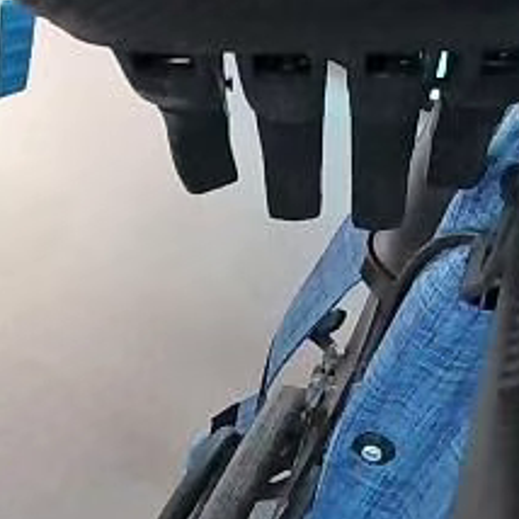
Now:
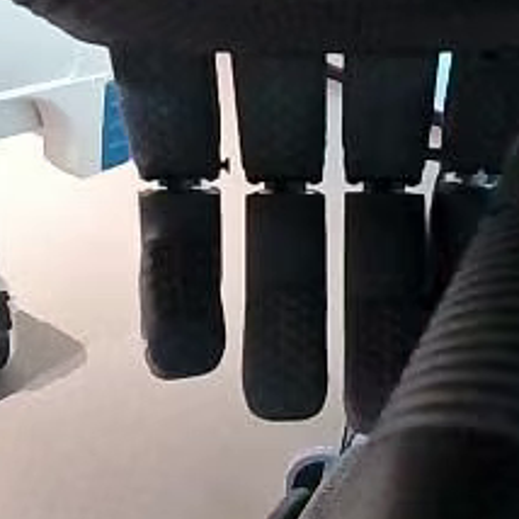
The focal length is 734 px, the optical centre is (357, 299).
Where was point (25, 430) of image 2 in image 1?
out of view
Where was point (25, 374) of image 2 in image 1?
out of view
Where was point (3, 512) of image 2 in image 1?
out of view
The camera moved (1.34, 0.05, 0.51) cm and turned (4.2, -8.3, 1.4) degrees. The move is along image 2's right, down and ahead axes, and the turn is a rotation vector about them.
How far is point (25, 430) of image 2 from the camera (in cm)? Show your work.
Match in image 1: out of view, so can't triangulate
Depth by eye ~ 65.4 cm
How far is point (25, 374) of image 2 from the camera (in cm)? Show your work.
Match in image 1: out of view, so can't triangulate
Depth by eye ~ 70.5 cm
